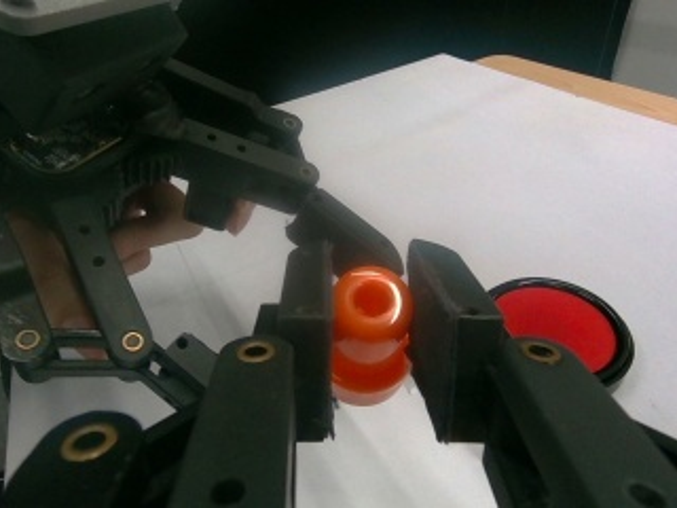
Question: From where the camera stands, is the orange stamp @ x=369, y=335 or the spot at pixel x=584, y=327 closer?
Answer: The orange stamp @ x=369, y=335, I think.

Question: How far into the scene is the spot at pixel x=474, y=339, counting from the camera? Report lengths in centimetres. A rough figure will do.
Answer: Maybe 7 centimetres.

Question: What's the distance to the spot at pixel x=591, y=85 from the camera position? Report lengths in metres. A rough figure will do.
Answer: Around 0.50 metres.

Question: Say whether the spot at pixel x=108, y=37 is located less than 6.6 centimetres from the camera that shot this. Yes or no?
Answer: no

